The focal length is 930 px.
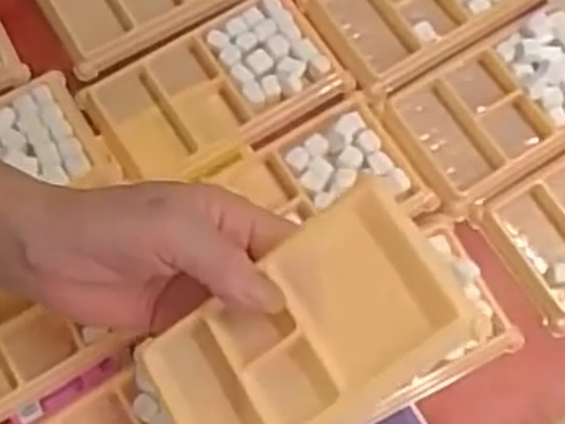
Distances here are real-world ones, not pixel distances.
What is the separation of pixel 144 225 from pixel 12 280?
2.73 inches

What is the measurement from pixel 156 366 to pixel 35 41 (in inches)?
9.03

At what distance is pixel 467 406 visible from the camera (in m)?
0.480

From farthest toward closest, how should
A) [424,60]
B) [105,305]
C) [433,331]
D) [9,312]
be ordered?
[424,60]
[9,312]
[105,305]
[433,331]

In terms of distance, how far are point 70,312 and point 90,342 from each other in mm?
75

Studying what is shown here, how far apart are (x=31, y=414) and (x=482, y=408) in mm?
230

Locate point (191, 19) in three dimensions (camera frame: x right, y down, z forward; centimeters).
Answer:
(-5.3, -11.2, 53.5)

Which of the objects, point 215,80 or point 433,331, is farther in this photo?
point 215,80

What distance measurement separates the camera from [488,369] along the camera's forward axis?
1.599 feet

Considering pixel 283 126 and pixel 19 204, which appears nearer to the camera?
pixel 19 204

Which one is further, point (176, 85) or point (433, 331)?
point (176, 85)

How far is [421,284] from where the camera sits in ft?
1.224

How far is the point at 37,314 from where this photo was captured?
1.564 ft

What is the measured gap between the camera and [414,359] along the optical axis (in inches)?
14.58

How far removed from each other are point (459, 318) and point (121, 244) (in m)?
0.138

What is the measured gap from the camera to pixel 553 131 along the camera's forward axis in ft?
1.699

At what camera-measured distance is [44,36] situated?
0.540 meters

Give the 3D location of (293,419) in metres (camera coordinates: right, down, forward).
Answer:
(0.004, 0.084, 0.382)

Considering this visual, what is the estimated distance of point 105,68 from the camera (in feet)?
1.739

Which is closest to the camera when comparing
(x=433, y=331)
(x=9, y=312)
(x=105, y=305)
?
(x=433, y=331)

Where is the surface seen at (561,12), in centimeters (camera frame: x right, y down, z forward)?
(16.3, -11.6, 53.4)

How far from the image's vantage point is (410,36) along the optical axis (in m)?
0.538

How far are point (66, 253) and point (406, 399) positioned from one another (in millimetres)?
190
